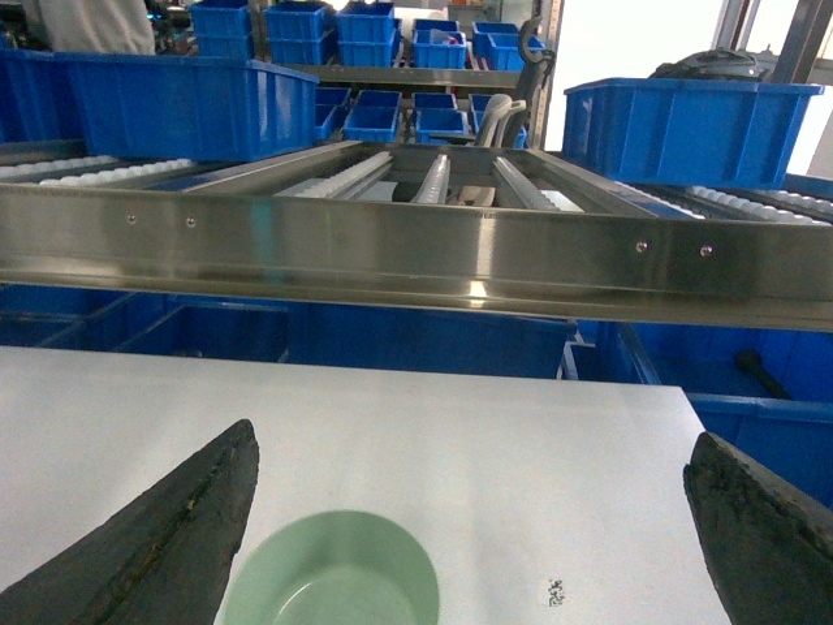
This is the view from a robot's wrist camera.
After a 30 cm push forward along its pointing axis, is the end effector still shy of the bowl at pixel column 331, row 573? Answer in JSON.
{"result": false}
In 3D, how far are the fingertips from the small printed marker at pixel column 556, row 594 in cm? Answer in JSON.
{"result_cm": 29.6}
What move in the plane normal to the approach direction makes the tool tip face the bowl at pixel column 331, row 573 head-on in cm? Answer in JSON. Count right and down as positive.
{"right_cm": -7.5, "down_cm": 24.6}
